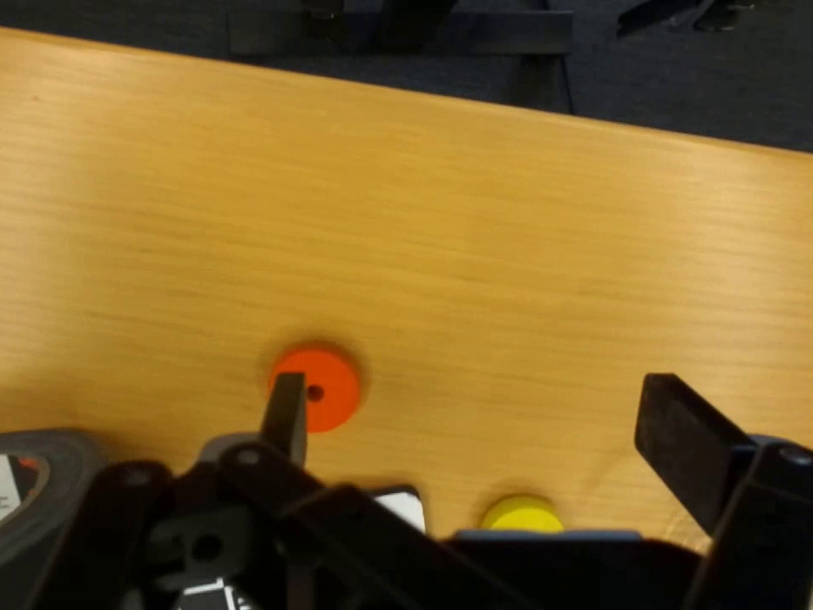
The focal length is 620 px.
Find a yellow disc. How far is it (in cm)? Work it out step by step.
Pixel: (522, 511)
Opposite edges: (488, 511), (555, 515)
Size in the image = sqrt((555 - 488)^2 + (515 - 511)^2) = 67 px
True size: about 2.8 cm
Distance from the camera = focal length * true size / size in the image = 620 * 2.8 / 67 = 25.9 cm
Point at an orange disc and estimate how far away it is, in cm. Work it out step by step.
Pixel: (330, 374)
Opposite edges: (289, 352), (348, 418)
Size in the image = sqrt((348 - 289)^2 + (418 - 352)^2) = 89 px
True size: about 3.6 cm
Distance from the camera = focal length * true size / size in the image = 620 * 3.6 / 89 = 25.1 cm
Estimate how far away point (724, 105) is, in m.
1.08
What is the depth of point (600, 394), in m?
0.26
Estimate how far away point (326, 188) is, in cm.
23.8
